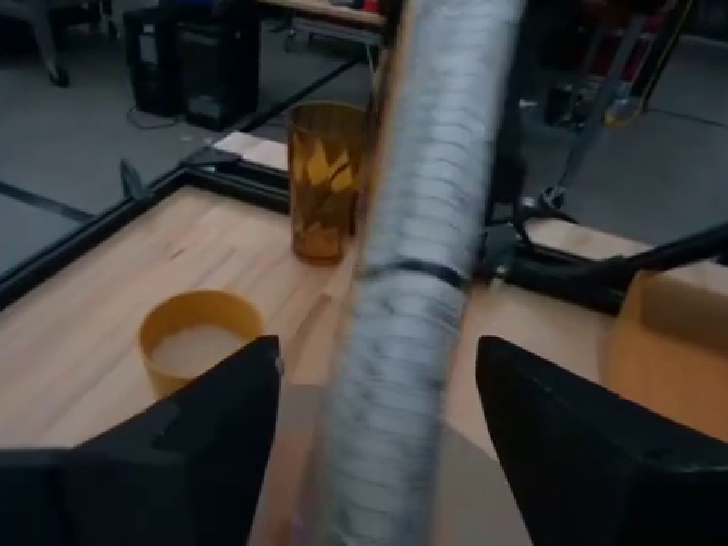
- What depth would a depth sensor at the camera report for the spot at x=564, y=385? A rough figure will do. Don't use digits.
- eighty-one millimetres
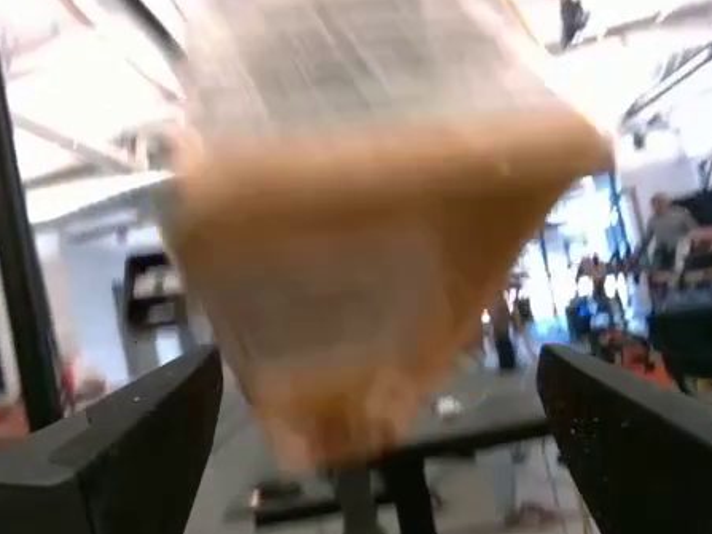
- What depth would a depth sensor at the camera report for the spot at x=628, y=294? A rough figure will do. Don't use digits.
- four thousand two hundred ninety-six millimetres
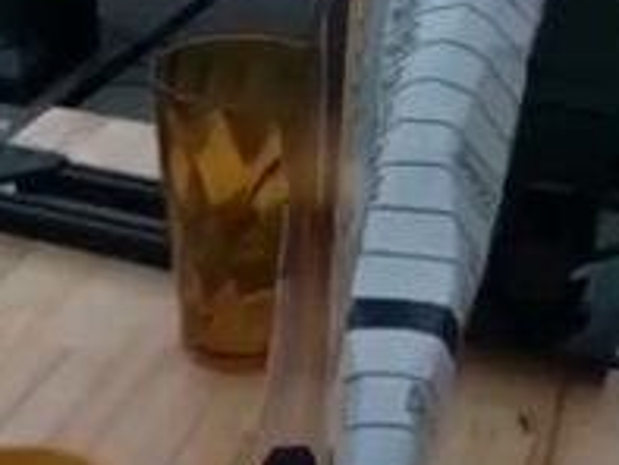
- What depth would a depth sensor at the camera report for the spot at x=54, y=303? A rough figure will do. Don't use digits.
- five hundred eighty-seven millimetres
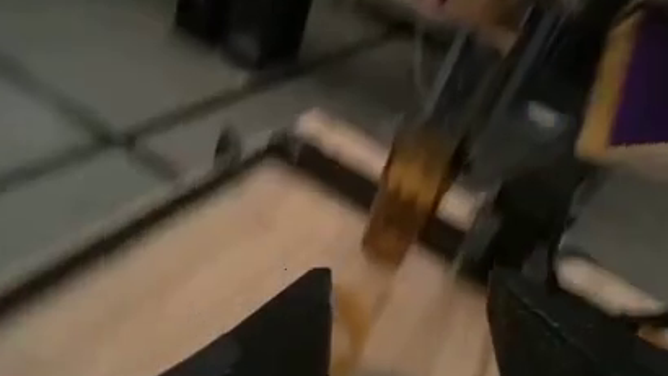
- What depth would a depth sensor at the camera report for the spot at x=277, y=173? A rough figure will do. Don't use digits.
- seven hundred sixty-six millimetres
